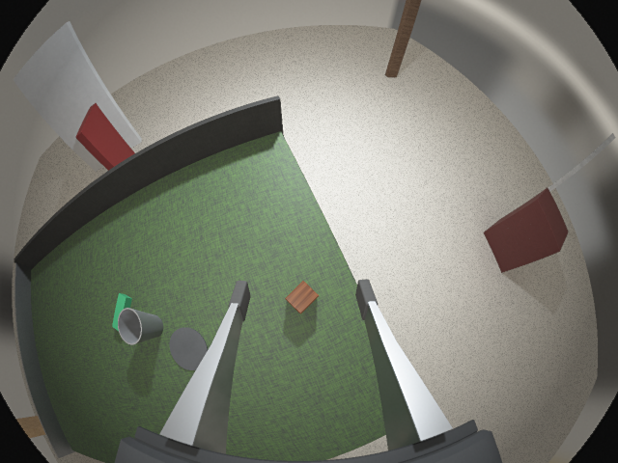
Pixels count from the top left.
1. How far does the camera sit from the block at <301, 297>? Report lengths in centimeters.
40.0 centimeters
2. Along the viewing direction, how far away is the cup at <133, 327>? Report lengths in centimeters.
35.3 centimeters
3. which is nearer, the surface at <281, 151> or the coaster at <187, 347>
the coaster at <187, 347>
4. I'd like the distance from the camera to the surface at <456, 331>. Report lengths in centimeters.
116.7 centimeters
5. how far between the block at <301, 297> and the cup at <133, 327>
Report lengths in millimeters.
410 millimeters
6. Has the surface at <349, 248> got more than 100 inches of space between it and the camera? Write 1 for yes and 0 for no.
0
